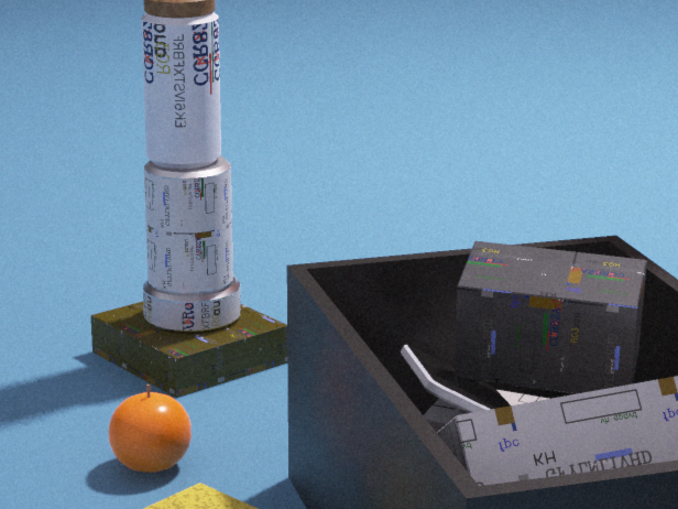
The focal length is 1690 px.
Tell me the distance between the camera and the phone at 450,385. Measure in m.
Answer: 1.096 m
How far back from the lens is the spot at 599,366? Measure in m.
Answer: 1.122 m
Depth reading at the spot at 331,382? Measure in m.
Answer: 1.130 m
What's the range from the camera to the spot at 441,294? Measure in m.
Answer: 1.256 m
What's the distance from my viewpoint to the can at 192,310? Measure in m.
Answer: 1.448 m
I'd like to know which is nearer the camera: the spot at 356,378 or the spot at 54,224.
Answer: The spot at 356,378
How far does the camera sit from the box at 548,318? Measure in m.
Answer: 1.114 m
